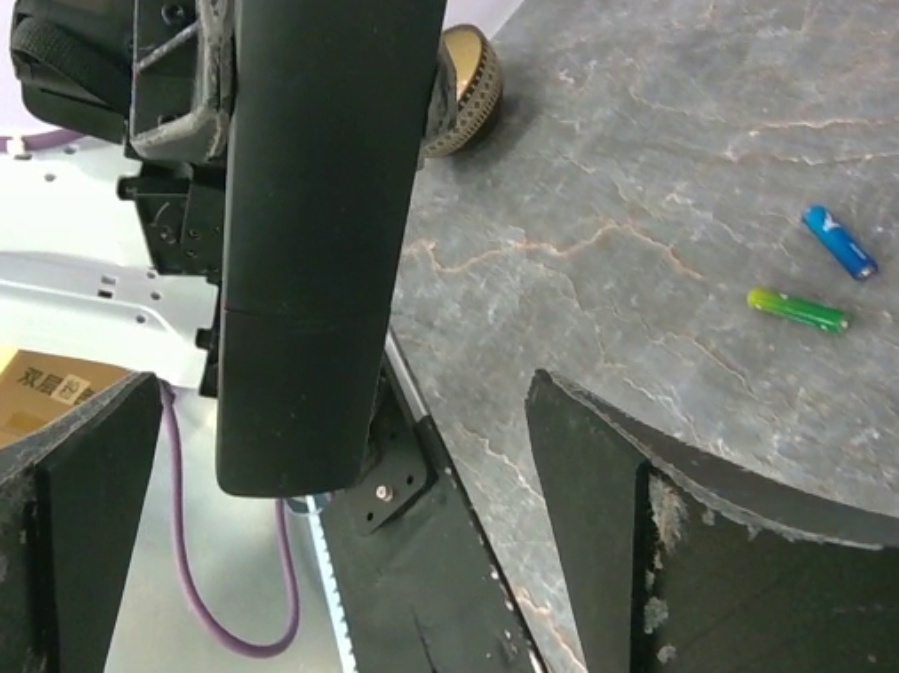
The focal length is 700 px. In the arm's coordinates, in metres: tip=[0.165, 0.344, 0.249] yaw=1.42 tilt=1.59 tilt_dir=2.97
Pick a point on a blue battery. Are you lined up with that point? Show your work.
Blue battery: at (825, 228)
Where the gripper would land, going straight down: (776, 613)
Error right in the picture ~ 0.088 m
Error up in the picture ~ 0.147 m
Picture right, in the arm's axes = (cos(yaw), sin(yaw)) = (cos(1.42), sin(1.42)) = (0.150, 0.989)
Picture up, in the arm's axes = (-sin(yaw), cos(yaw)) = (-0.989, 0.150)
Move = error right * picture right + error up * picture up = 0.088 * (0.150, 0.989) + 0.147 * (-0.989, 0.150) = (-0.132, 0.109) m
New position = tip + move = (0.165, 0.344) + (-0.132, 0.109) = (0.033, 0.453) m
Distance to move = sqrt((-0.132)**2 + 0.109**2) = 0.171 m
Lined up (within 0.02 m)? 0.171 >= 0.02, so no
